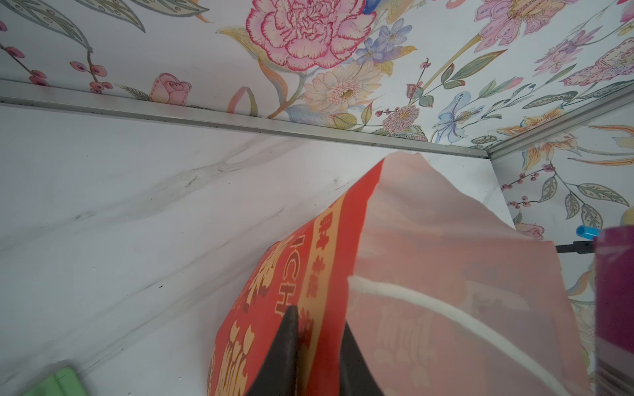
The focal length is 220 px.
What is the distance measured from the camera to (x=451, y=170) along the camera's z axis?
0.600 metres

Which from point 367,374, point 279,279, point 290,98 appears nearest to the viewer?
point 367,374

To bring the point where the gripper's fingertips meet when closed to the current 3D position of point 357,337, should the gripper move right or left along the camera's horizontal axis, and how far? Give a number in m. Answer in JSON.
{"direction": "right", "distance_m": 0.042}

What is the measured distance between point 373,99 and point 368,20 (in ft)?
0.504

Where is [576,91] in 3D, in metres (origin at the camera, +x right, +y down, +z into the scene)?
(0.621, -0.222, 0.525)

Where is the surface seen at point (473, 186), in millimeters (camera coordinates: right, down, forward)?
(445, -16, 621)

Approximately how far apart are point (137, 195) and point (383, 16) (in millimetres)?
379

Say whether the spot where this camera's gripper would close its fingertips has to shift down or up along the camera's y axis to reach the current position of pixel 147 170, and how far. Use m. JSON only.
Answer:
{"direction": "up", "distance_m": 0.078}

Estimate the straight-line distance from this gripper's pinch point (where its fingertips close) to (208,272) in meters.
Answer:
0.238

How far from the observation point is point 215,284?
28.5 centimetres

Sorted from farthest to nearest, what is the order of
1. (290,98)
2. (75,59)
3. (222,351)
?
(290,98) > (75,59) > (222,351)

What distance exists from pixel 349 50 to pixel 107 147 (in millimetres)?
345

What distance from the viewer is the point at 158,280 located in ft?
0.856

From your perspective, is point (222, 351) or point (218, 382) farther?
point (222, 351)

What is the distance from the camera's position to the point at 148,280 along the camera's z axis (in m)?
0.258

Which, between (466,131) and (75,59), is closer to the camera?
(75,59)

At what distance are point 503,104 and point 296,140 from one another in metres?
0.520

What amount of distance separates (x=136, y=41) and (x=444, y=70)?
468 millimetres

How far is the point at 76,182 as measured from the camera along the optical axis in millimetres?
256

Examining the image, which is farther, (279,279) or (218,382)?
(218,382)

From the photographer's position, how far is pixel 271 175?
1.196ft

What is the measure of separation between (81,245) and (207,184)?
0.467 feet

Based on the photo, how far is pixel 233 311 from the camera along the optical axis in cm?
21.3

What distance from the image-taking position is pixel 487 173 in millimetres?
677

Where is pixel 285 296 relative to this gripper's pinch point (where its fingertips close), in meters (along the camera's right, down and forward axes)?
(-0.013, -0.002, 0.018)

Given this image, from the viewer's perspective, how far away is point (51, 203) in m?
0.242

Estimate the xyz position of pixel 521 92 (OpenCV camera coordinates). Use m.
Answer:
(0.472, -0.210, 0.502)
